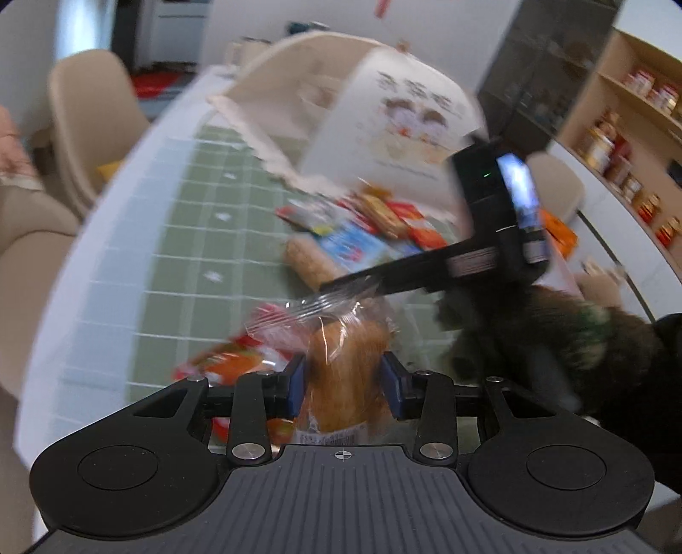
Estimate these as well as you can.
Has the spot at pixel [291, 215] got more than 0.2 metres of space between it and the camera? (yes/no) yes
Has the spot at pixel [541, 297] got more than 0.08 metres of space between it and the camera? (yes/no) yes
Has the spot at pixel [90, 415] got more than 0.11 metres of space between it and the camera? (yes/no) yes
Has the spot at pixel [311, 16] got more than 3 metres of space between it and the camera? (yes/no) no
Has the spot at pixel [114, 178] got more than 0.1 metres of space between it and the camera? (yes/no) yes
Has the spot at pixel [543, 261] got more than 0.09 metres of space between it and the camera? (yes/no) yes
